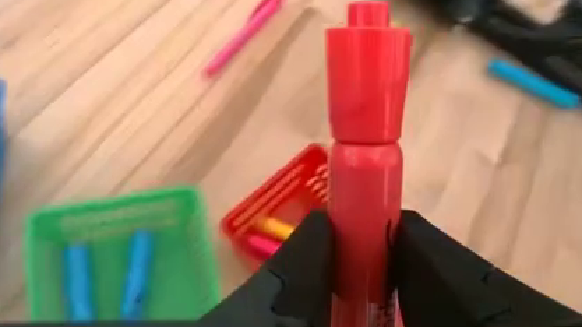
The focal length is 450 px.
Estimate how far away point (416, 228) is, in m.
0.094
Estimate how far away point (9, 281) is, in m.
0.324
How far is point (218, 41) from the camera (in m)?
0.465
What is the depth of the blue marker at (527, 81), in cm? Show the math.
Actual span ~ 12.8 cm
Endpoints: (489, 63), (579, 106)
Span in pixels = sqrt((579 - 489)**2 + (106 - 63)**2) = 100 px
Depth = focal length * actual span / span in pixels = 450 * 12.8 / 100 = 57.6 cm
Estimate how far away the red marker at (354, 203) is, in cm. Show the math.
Actual span ~ 1.5 cm
Endpoints: (328, 203), (399, 203)
Span in pixels = 399 - 328 = 71 px
Depth = focal length * actual span / span in pixels = 450 * 1.5 / 71 = 9.5 cm
